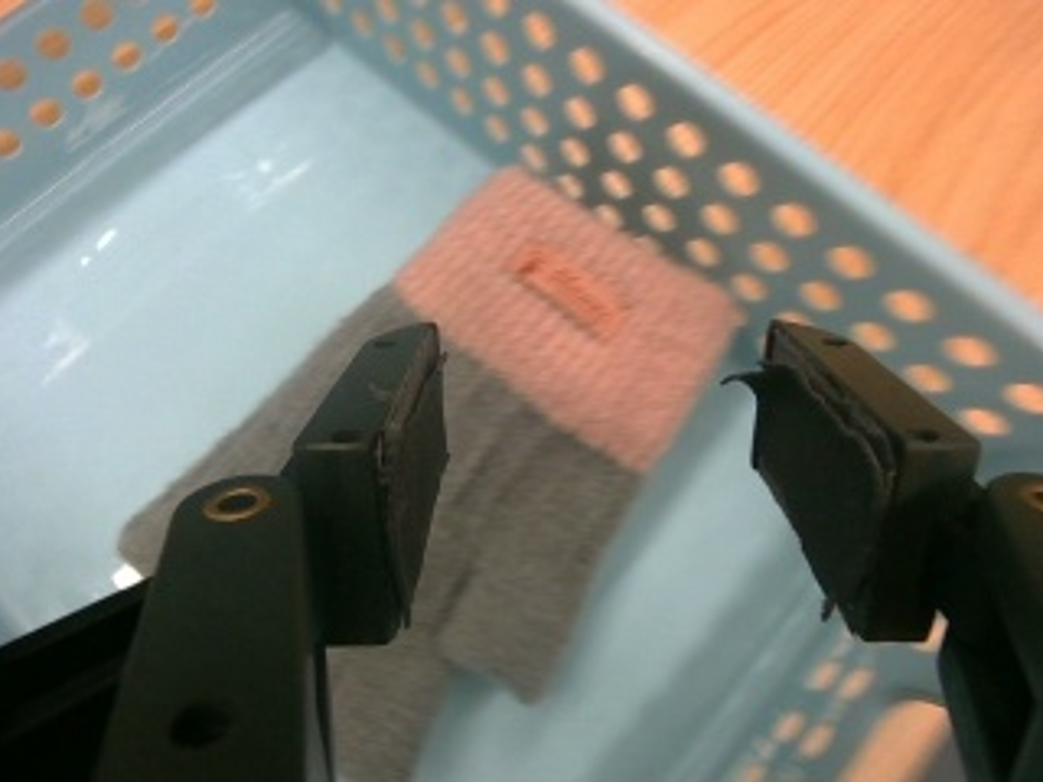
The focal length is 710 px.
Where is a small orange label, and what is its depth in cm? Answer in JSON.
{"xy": [591, 301], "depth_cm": 18.0}
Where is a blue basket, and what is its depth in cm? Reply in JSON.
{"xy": [164, 171], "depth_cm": 23.4}
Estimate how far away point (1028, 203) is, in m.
0.24
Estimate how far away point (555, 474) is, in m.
0.18
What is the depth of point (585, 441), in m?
0.18
